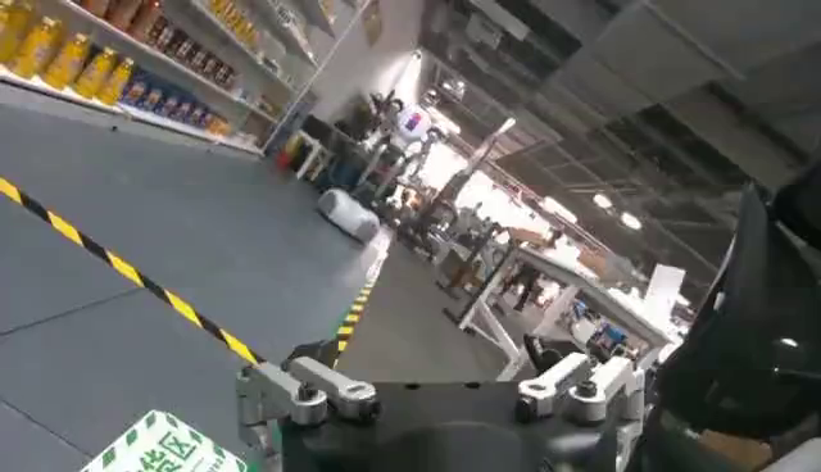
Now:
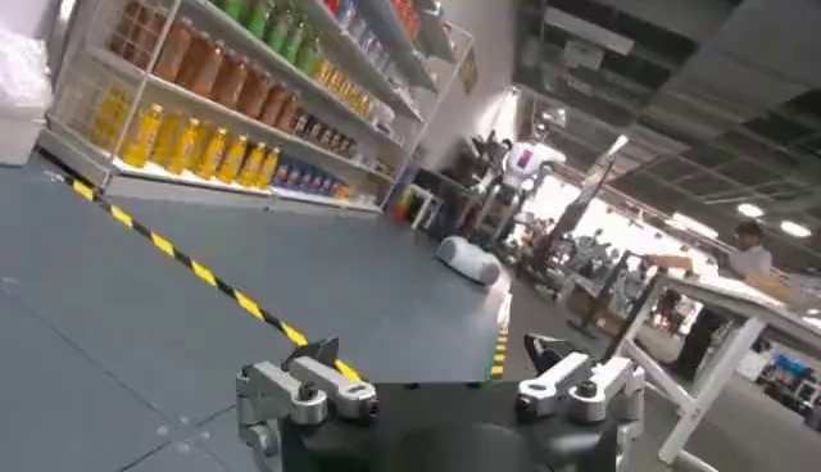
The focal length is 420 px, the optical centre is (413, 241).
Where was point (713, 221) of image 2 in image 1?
[575, 208]
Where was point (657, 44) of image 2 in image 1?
[549, 36]
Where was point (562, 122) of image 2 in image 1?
[460, 94]
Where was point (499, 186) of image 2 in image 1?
[386, 145]
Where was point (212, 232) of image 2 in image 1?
[26, 142]
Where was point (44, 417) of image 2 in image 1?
out of view
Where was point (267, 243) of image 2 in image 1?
[106, 165]
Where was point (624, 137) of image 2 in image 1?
[512, 120]
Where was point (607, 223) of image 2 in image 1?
[489, 198]
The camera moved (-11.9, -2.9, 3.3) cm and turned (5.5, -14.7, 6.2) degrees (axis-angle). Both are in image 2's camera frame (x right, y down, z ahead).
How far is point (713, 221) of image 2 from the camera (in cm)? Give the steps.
In image 1: (575, 208)
Lens distortion: small
Without the rotation = (575, 208) rotated by (-5.5, 14.7, -6.2) degrees = (711, 220)
Shift in x = 711 − 713 = -2 px, too small to triangulate
Depth ≈ 693.3 cm
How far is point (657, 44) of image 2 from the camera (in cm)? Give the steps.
In image 1: (549, 36)
Lens distortion: small
Without the rotation = (549, 36) rotated by (-5.5, 14.7, -6.2) degrees = (648, 43)
Shift in x = 648 − 657 = -9 px, too small to triangulate
Depth ≈ 495.1 cm
